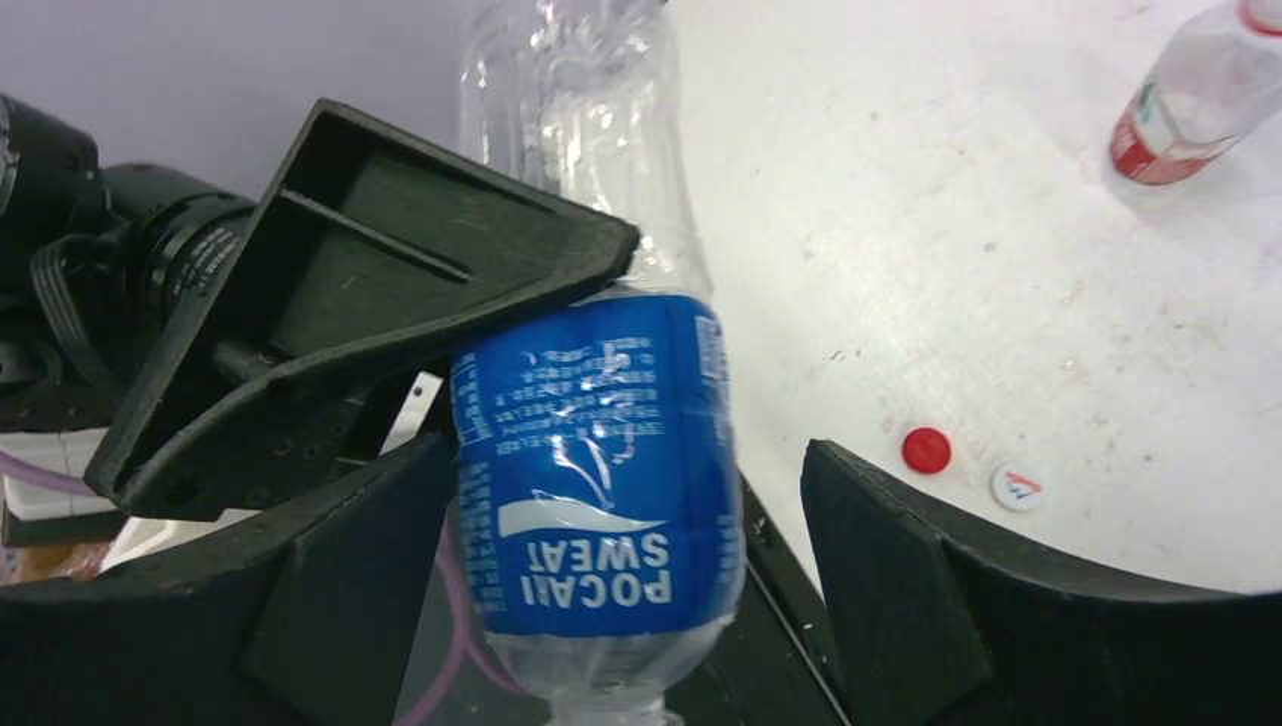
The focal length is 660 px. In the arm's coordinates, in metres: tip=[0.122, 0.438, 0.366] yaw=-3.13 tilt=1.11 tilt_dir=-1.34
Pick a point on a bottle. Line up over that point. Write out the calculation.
Bottle: at (1208, 94)
Going straight down, the gripper lands at: (623, 442)
Offset right in the picture ≈ 0.212 m
Offset up in the picture ≈ 0.189 m
Picture right, in the arm's axes = (cos(yaw), sin(yaw)) = (cos(-3.13), sin(-3.13)) = (-1.000, -0.012)
Picture up, in the arm's axes = (-sin(yaw), cos(yaw)) = (0.012, -1.000)
Move = offset right * picture right + offset up * picture up = 0.212 * (-1.000, -0.012) + 0.189 * (0.012, -1.000) = (-0.210, -0.192) m
New position = tip + move = (0.122, 0.438) + (-0.210, -0.192) = (-0.088, 0.246) m
Distance to move = sqrt((-0.210)^2 + (-0.192)^2) = 0.285 m
Lined up already (within 0.02 m)? 0.285 >= 0.02, so no
